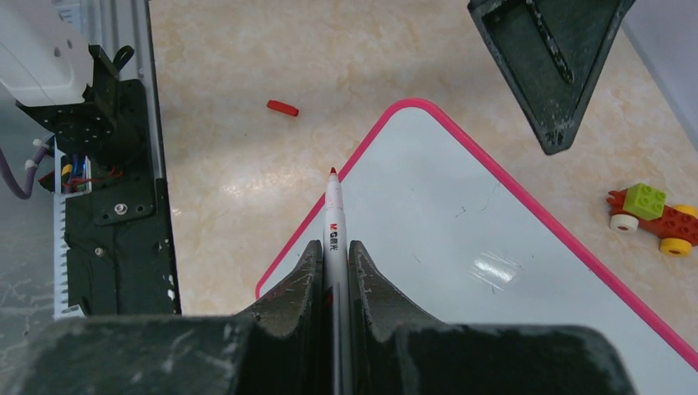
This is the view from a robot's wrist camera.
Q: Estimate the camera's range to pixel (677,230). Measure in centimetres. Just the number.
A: 42.1
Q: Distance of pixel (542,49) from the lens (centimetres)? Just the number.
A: 17.0
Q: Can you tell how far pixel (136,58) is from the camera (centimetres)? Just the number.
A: 50.4
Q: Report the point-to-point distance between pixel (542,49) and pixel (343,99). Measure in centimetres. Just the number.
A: 34.7
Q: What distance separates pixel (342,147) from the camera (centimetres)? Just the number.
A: 47.1
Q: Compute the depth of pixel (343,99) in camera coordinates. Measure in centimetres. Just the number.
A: 49.5
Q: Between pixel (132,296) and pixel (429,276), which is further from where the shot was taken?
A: pixel (132,296)
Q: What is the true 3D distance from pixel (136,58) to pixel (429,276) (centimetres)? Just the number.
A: 50.8
